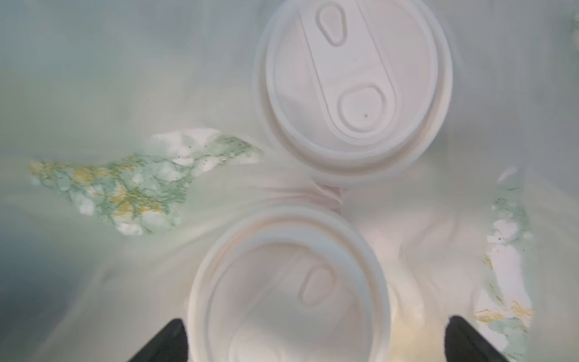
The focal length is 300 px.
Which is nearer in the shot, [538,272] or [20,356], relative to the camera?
[538,272]

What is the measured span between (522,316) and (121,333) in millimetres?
399

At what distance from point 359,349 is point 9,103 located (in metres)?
0.438

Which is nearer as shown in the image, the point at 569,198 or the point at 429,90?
the point at 429,90

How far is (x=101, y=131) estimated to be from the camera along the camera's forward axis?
13.09 inches

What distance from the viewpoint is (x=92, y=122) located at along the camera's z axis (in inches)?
13.15

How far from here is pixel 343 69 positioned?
0.404ft

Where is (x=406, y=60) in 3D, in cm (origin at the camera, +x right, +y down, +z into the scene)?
(5.0, -4.8, 12.1)

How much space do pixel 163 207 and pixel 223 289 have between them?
0.733 ft

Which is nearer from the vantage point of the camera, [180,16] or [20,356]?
[180,16]

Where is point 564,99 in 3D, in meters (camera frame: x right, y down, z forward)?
(0.264, -0.073, 0.264)

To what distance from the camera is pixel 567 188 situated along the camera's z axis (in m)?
0.264

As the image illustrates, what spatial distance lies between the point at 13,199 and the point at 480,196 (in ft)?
1.621

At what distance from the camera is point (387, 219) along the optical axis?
28.8 centimetres

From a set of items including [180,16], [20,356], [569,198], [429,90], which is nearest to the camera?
[429,90]

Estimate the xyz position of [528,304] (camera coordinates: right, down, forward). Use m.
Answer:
(0.225, 0.108, 0.269)

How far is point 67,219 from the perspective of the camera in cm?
33.7

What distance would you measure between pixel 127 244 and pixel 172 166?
0.300 feet

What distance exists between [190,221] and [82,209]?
0.401ft

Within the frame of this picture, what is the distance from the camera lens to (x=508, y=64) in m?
0.271

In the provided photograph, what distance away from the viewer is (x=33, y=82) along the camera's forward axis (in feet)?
1.132

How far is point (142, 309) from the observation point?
1.062 ft

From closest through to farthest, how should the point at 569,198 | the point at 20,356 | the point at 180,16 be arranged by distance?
the point at 569,198 < the point at 180,16 < the point at 20,356
